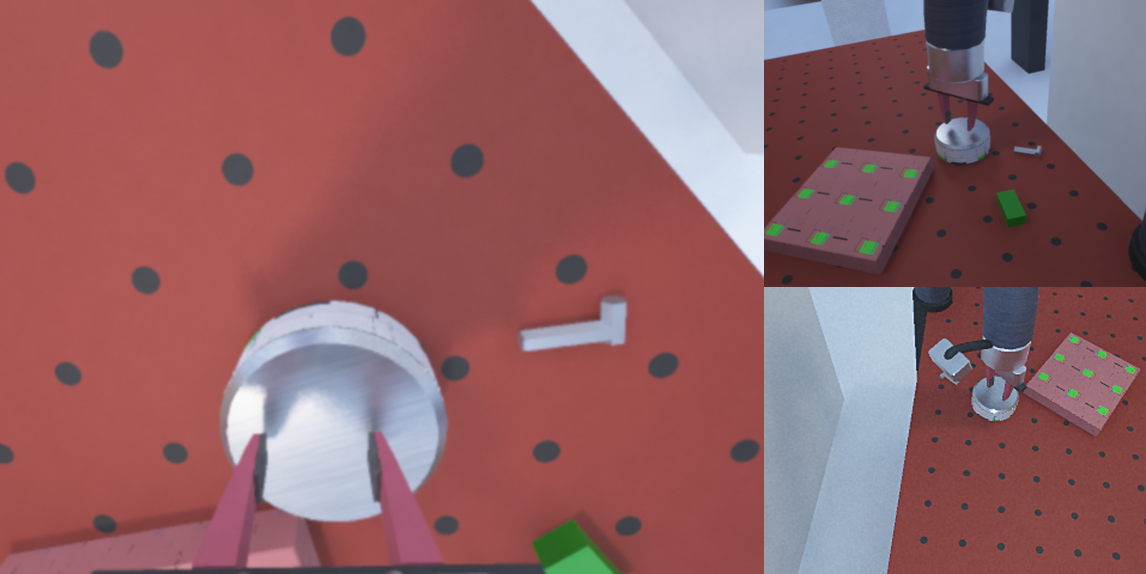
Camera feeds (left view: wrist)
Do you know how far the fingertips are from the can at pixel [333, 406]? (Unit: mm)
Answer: 15
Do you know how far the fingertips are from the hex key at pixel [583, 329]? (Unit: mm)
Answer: 112
